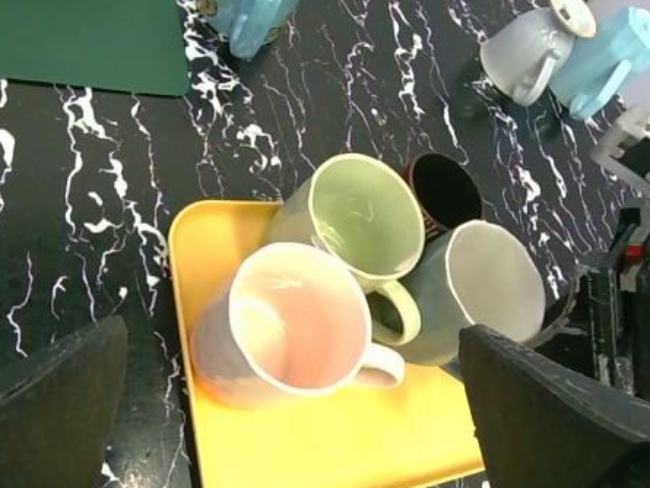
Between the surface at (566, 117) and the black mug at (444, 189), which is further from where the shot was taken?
The surface at (566, 117)
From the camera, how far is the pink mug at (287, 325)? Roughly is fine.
Approximately 389 mm
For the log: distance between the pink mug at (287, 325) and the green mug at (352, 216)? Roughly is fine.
Approximately 92 mm
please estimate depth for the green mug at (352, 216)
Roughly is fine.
Approximately 417 mm
